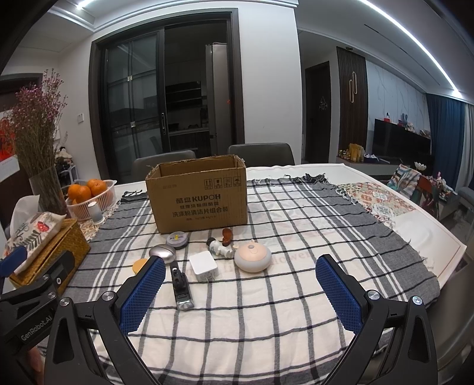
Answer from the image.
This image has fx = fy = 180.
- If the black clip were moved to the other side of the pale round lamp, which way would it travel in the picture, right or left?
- right
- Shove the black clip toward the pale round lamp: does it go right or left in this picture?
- right
